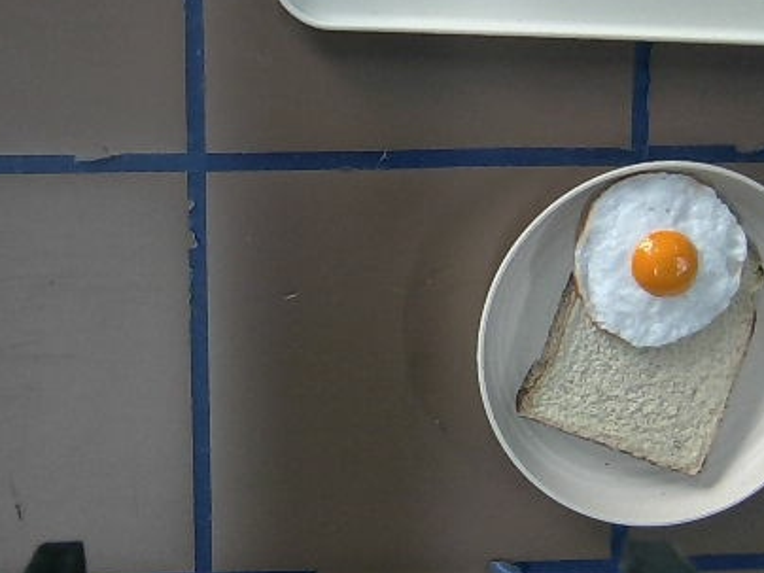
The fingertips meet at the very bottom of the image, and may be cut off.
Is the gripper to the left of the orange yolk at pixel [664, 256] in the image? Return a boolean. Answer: True
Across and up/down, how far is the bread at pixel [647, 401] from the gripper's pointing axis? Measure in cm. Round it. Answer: 19 centimeters right and 6 centimeters down
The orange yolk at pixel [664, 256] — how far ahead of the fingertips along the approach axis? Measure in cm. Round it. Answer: Approx. 29 centimeters
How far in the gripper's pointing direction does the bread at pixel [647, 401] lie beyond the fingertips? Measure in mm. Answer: Approx. 311 millimeters
